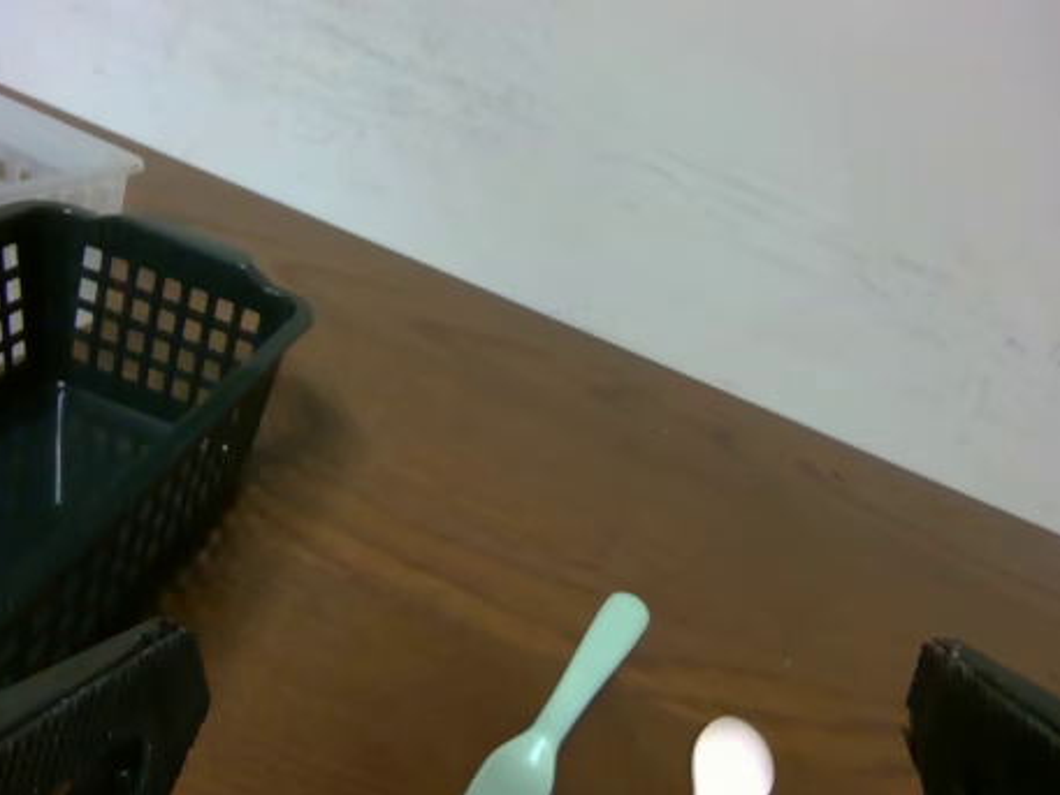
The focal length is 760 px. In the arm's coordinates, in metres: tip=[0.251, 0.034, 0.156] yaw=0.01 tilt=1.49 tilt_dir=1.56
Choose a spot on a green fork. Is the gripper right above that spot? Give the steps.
Green fork: pixel (555, 735)
Going straight down, the gripper lands: below the image
Gap right in the image ≈ 0.054 m
Gap up in the image ≈ 0.129 m
Image right, in the arm's axes = (cos(yaw), sin(yaw)) = (cos(0.01), sin(0.01)) = (1.000, 0.010)
Image up, in the arm's axes = (-sin(yaw), cos(yaw)) = (-0.010, 1.000)
Move = gap right × image right + gap up × image up = 0.054 × (1.000, 0.010) + 0.129 × (-0.010, 1.000) = (0.053, 0.130) m
New position = tip + move = (0.251, 0.034) + (0.053, 0.130) = (0.304, 0.164) m
Length of the move = √(0.053² + 0.130²) = 0.140 m
Lined up (within 0.02 m)? 0.140 ≥ 0.02, so no
